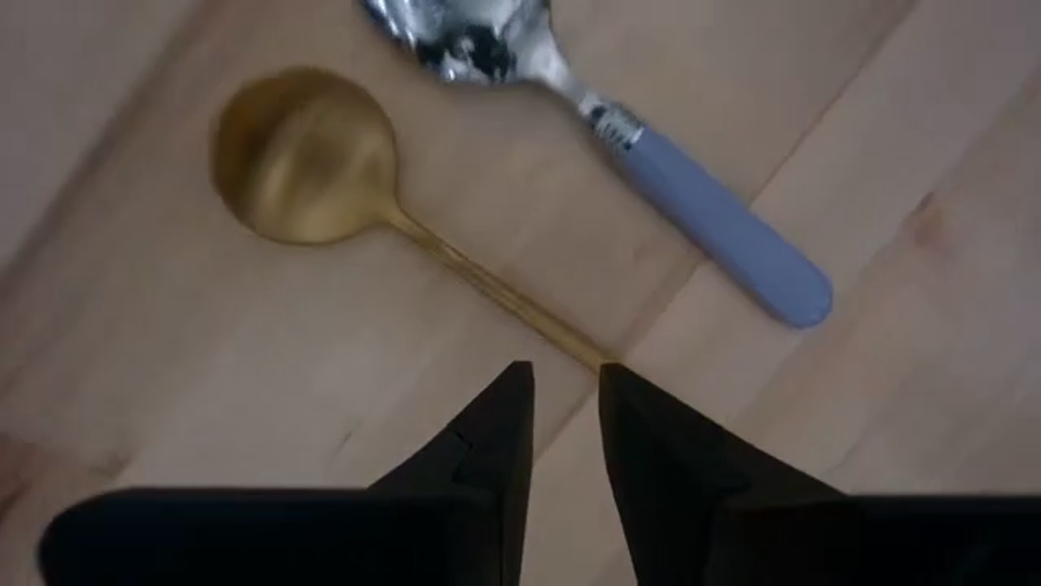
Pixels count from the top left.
Prompt: Should the gold spoon at (304, 152) go left or right if it is to be horizontally centred in this photo?
Response: right

Prompt: The pale blue handle at (745, 246) stays put; if you carried the gold spoon at (304, 152) there, would you move it right or left across the image?
Response: right

Prompt: In image coordinates, must the gold spoon at (304, 152) move up or down to reach the pale blue handle at (745, 246)?
Response: down

Prompt: Assuming the iridescent spoon at (482, 41) stays put, should the gold spoon at (304, 152) be carried down or up in the picture to reach it?
Response: up

Prompt: In the camera view, which way is the iridescent spoon at (482, 41) from the pale blue handle at (745, 246): left or right?
Response: left

Prompt: Is the pale blue handle at (745, 246) wider than 3 cm across? True or false?
Response: false

